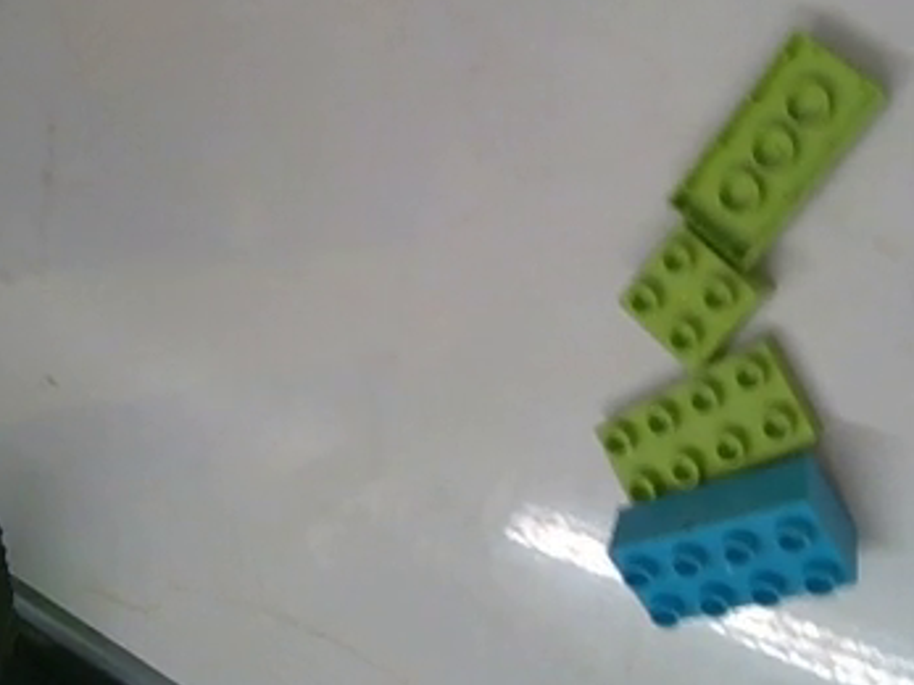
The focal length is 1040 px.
As viewed by the camera, the blue lego seen at (x=757, y=536) sits, relative to the gripper fingers, on the right.
For it to be horizontally centred in the picture, the small lime brick seen at (x=741, y=414) would have to travel to the left.
The answer for where the blue lego seen at (x=757, y=536) is vertically in the image relative to the small lime brick seen at (x=741, y=414) is down.
